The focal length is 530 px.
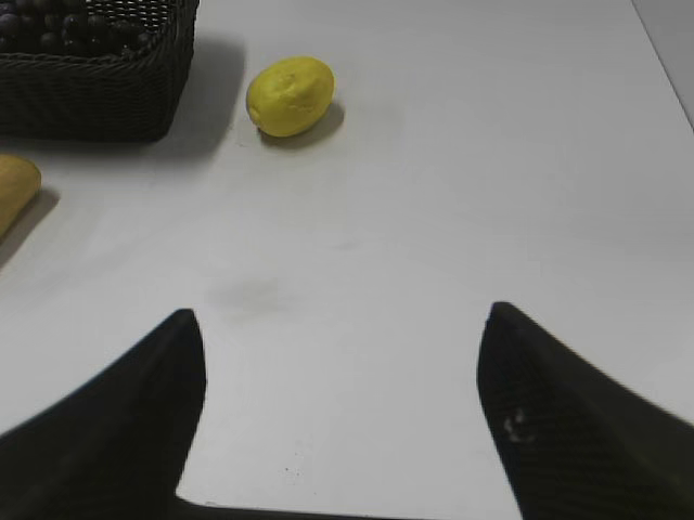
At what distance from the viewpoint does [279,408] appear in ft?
1.071

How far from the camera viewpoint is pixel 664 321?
36.3 cm

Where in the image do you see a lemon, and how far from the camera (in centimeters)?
(290,96), 43.5 centimeters

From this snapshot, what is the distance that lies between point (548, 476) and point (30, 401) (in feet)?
1.105

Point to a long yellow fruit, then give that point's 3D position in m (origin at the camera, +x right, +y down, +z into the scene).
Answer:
[12,190], at (-0.242, -0.036, 0.386)

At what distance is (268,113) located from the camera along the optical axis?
43.7 cm

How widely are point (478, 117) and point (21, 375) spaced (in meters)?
0.409

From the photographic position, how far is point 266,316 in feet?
1.195

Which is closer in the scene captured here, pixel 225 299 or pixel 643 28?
pixel 225 299

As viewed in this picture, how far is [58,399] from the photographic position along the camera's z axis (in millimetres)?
330

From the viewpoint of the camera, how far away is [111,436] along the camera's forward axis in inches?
3.01

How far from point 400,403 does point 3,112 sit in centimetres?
37.1

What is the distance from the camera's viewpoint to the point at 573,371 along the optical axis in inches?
3.51

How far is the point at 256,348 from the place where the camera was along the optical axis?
0.350m

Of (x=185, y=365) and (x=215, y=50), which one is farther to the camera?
(x=215, y=50)

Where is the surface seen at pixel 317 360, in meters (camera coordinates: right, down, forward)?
(-0.021, 0.078, 0.345)

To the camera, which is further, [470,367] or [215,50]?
[215,50]

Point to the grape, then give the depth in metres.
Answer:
[65,26], 0.479 metres

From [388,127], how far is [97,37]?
0.292m

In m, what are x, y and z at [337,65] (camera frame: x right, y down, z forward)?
(-0.012, -0.176, 0.536)
